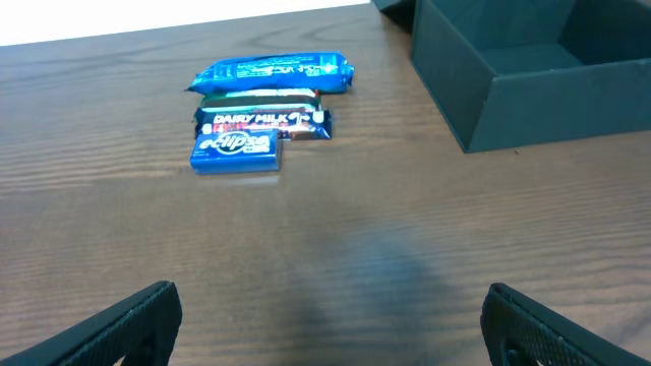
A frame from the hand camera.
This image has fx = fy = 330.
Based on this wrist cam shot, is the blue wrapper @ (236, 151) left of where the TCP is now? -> yes
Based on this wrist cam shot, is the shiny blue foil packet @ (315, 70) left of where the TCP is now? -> yes
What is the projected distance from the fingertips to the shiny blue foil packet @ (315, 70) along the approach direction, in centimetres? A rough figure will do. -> 30 centimetres from the fingertips.
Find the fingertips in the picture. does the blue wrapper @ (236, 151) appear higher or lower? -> In the picture, the blue wrapper @ (236, 151) appears higher than the fingertips.
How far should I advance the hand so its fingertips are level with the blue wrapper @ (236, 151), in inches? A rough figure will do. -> About 8 inches.
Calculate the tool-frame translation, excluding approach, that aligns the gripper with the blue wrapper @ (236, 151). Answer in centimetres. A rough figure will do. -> It's 8 centimetres left and 3 centimetres down in the gripper's frame.
